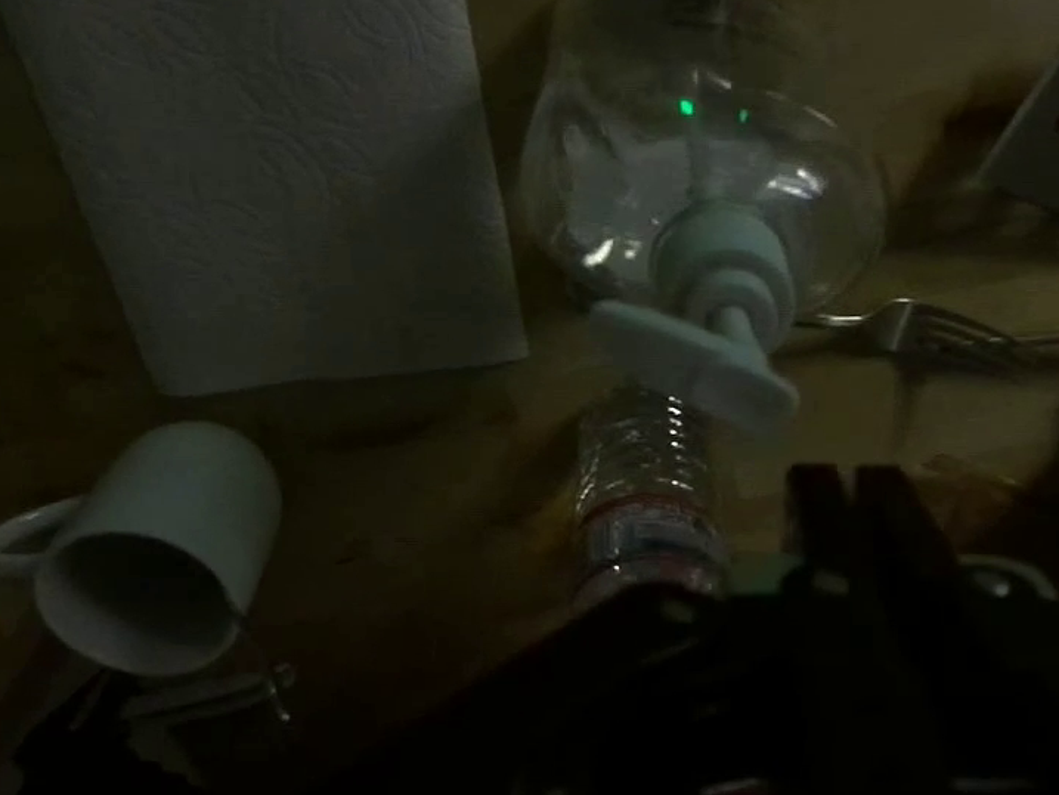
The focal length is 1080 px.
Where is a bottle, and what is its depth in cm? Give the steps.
Position in the image: (646, 529)
Endpoints: (578, 495), (711, 495)
Span in pixels = 711 - 578 = 133 px
Actual span: about 5.5 cm
Distance = focal length * actual span / span in pixels = 1080 * 5.5 / 133 = 44.7 cm
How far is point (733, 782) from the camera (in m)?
0.125
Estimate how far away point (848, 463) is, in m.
0.541
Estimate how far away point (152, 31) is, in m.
0.412
